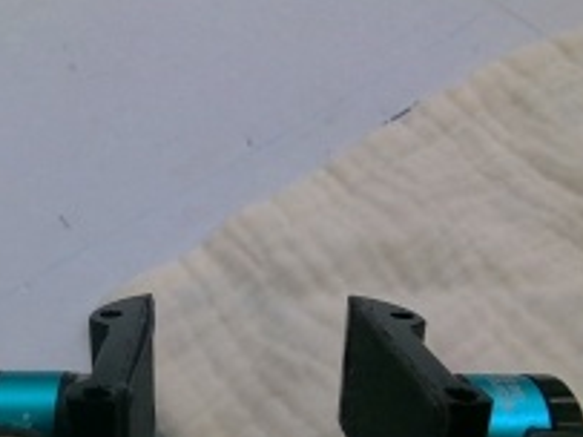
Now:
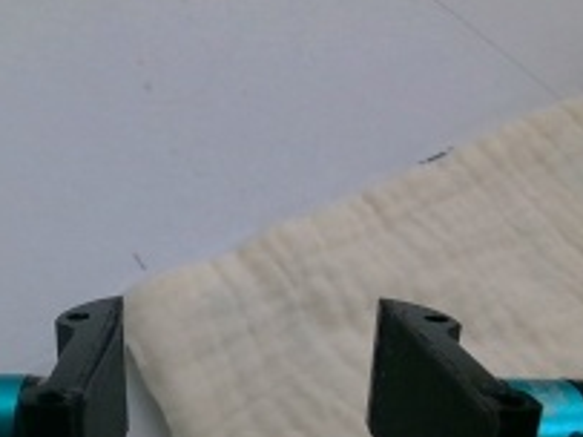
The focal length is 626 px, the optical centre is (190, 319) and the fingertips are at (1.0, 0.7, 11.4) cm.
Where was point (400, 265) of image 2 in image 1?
[365, 225]
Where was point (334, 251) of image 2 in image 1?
[297, 224]
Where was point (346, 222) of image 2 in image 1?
[308, 196]
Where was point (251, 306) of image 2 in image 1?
[220, 295]
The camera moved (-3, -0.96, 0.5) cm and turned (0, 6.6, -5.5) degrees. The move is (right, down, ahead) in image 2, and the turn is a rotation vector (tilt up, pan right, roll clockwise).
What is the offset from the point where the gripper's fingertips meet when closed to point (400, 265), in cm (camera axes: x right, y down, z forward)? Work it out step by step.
Same point in image 1: (365, 225)
Lens distortion: small
With the camera's turn undone = (365, 225) rotated by (0, -6.6, 5.5) degrees = (297, 241)
Shift in x = 297 - 400 = -103 px
Pixels from centre = 297 - 190 = 107 px
Depth = (focal length × move right - pixels from centre × move ahead) / shift = (626 × (-3) - 107 × 0.5) / (-103) = (-1878 - 53.5) / (-103) = -1931.5 / (-103) = 18.8 cm
Right of the camera = (x - centre x) × depth / focal length = (400 - 190) × 18.8 / 626 = 6.3 cm
Down from the camera = (y - centre y) × depth / focal length = (265 - 319) × 18.8 / 626 = -1.6 cm
Offset = (right, down, depth) - fingertips = (6.3, -1.6, 18.8) - (1.0, 0.7, 11.4) = (5.3, -2.3, 7.4) cm
Would closing now pinch that exact spot? no
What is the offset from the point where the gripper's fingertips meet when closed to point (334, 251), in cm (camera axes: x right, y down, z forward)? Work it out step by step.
Same point in image 1: (297, 224)
Lens distortion: small
With the camera's turn undone = (297, 224) rotated by (0, -6.6, 5.5) degrees = (232, 232)
Shift in x = 232 - 334 = -102 px
Pixels from centre = 232 - 190 = 42 px
Depth = (focal length × move right - pixels from centre × move ahead) / shift = (626 × (-3) - 42 × 0.5) / (-102) = (-1878 - 21) / (-102) = -1899 / (-102) = 18.6 cm
Right of the camera = (x - centre x) × depth / focal length = (334 - 190) × 18.6 / 626 = 4.3 cm
Down from the camera = (y - centre y) × depth / focal length = (251 - 319) × 18.6 / 626 = -2.0 cm
Offset = (right, down, depth) - fingertips = (4.3, -2.0, 18.6) - (1.0, 0.7, 11.4) = (3.3, -2.7, 7.2) cm
Would closing now pinch that exact spot? no
